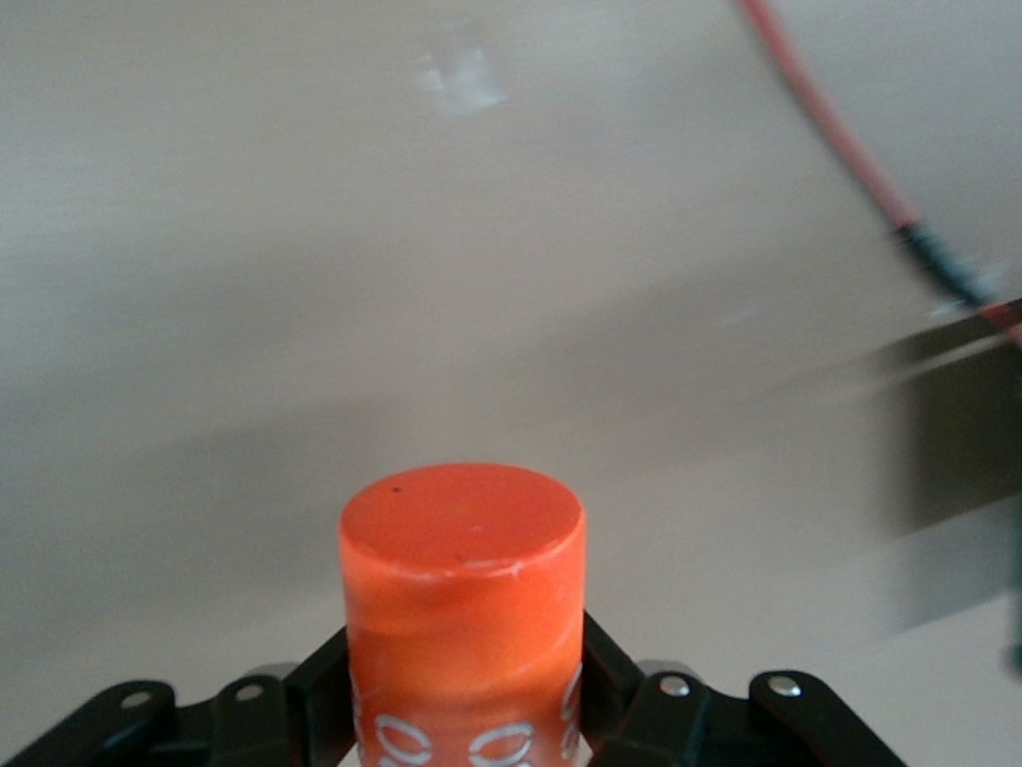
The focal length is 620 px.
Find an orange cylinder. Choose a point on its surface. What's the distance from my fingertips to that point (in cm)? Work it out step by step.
Where the fingertips would meet: pixel (477, 624), depth ~ 16.4 cm
Orange cylinder: pixel (463, 555), depth ~ 9.9 cm
Ahead = object depth - fingertip depth = 9.9 - 16.4 = -6.5 cm
Right of the fingertips ~ 0.2 cm
Down from the fingertips ~ -3.6 cm
Total distance = sqrt(ahead**2 + right**2 + down**2) = sqrt((-6.5)**2 + 0.2**2 + (-3.6)**2) = 7.4 cm
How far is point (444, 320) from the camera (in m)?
0.246
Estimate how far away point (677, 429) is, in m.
0.284
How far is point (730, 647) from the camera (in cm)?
33.9
